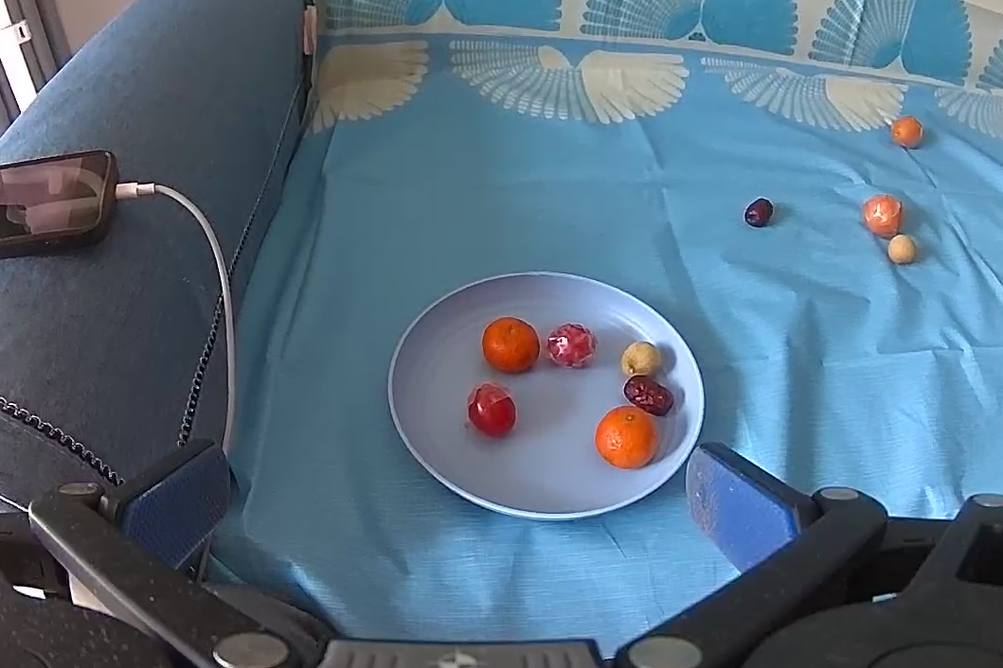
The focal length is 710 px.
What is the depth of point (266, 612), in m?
0.319
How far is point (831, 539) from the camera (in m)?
0.080
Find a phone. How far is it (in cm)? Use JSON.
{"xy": [48, 202], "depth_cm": 34.4}
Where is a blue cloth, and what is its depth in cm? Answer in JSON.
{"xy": [922, 386], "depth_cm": 43.9}
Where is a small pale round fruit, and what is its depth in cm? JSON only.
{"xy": [643, 360], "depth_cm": 44.9}
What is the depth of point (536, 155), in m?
0.664
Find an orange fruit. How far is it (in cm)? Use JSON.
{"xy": [627, 432], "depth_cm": 39.9}
